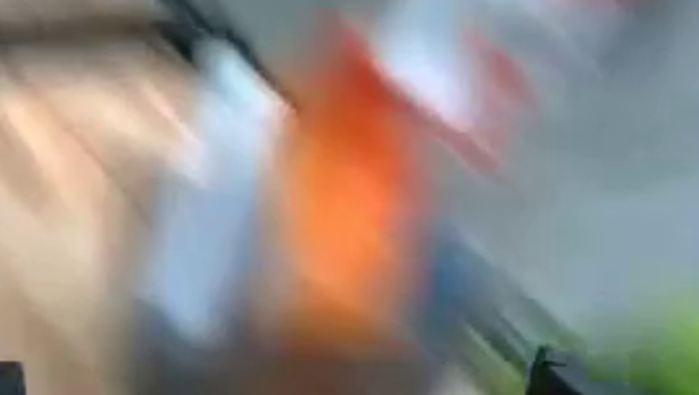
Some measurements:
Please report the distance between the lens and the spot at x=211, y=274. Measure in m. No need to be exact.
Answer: 0.40 meters
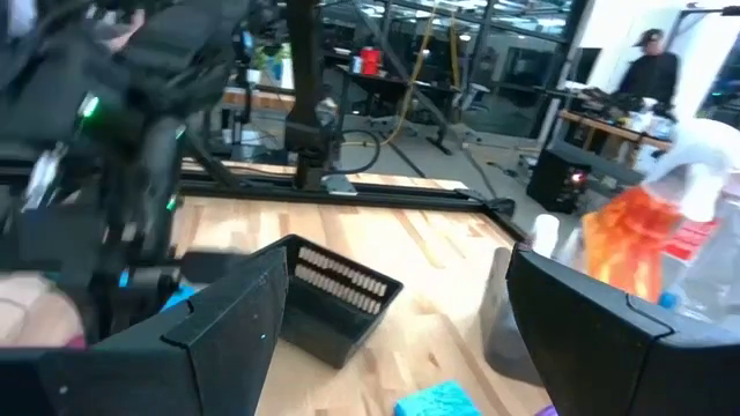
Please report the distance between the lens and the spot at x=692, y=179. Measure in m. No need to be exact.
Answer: 0.27 meters
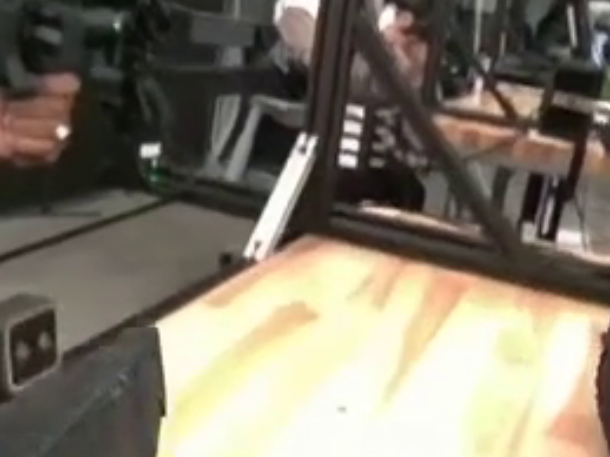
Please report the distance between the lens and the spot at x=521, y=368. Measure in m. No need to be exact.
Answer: 0.58 meters
